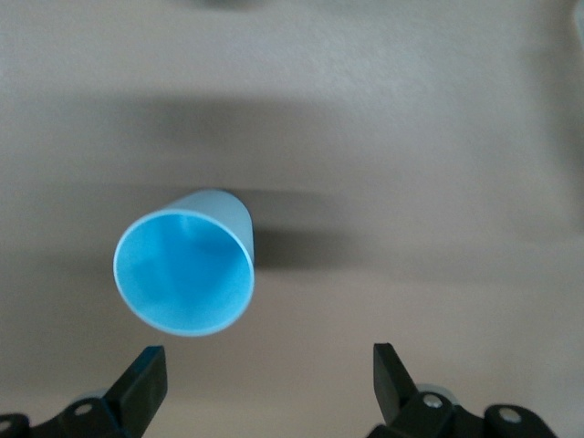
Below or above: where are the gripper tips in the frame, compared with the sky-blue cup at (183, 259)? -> below
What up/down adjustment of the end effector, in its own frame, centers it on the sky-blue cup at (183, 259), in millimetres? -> 21 up
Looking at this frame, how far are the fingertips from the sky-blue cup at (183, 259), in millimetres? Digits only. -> 119
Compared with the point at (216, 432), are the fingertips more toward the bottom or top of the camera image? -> top
